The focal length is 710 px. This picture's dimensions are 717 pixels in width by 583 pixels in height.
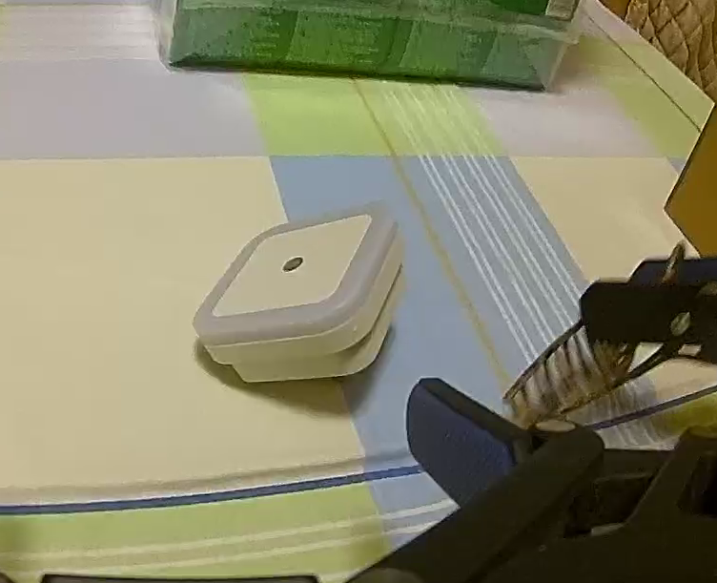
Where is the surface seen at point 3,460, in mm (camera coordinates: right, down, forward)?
(-109, 56, 201)

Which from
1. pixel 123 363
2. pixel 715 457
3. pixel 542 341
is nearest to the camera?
pixel 715 457

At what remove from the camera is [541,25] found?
428 mm

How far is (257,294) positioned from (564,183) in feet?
0.772

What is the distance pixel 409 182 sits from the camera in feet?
1.183

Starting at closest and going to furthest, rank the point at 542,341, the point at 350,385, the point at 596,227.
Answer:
the point at 350,385, the point at 542,341, the point at 596,227

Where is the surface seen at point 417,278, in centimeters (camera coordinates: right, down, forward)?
(2.6, -0.6, 31.3)

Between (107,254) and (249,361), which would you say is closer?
(249,361)

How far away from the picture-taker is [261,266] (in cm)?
25.0

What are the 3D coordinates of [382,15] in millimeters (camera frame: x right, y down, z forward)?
(19, -156, 389)

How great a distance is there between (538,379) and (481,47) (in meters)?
0.258

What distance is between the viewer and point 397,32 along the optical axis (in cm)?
40.3

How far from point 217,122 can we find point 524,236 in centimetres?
16.8

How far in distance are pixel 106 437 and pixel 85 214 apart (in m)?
0.109

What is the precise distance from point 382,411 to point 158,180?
5.77 inches

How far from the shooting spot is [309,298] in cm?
21.9

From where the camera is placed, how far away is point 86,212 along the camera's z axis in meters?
0.285

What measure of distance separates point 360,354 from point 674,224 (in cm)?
27.3

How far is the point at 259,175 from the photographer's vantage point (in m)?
0.333

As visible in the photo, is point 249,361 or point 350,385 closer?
point 249,361

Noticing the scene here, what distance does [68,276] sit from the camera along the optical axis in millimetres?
259

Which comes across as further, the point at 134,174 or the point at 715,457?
the point at 134,174

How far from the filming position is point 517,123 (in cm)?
43.6
